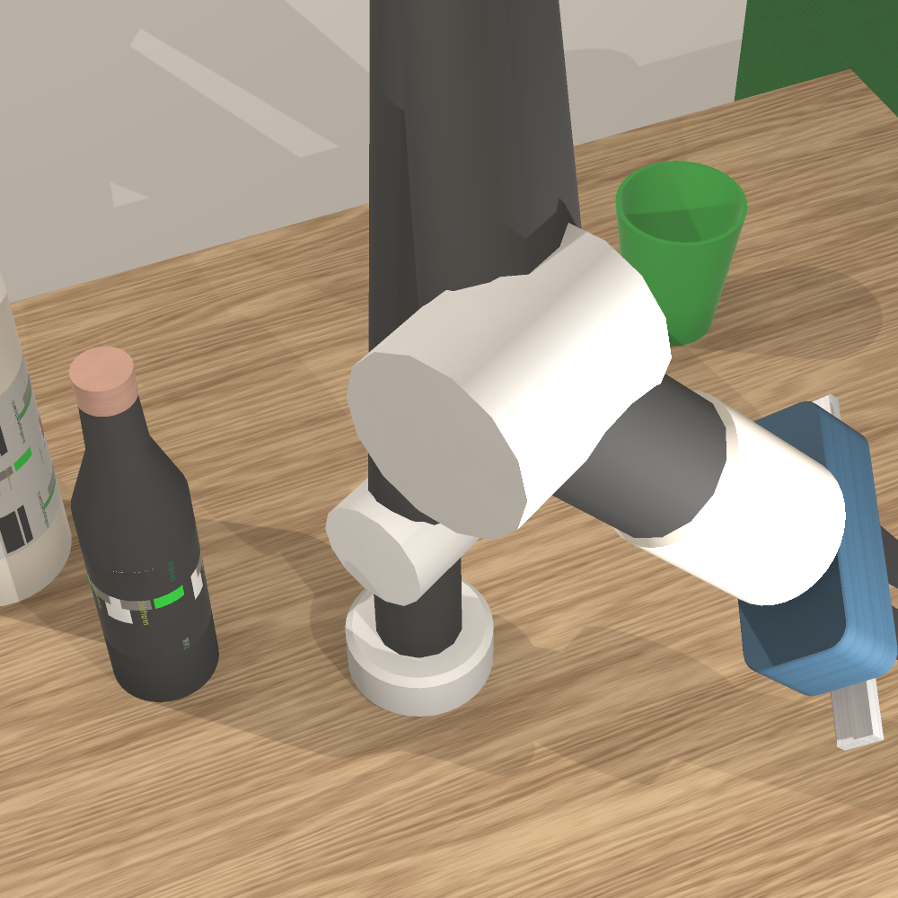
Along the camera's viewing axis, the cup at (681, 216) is 116.4 centimeters out.
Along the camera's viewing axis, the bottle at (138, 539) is 88.0 centimeters out.
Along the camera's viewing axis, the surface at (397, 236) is 73.0 centimeters out.
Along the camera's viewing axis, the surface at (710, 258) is 110.1 centimeters out.
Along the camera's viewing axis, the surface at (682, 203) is 115.8 centimeters out.
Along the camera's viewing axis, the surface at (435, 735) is 96.6 centimeters out.
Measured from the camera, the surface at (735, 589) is 56.0 centimeters away.
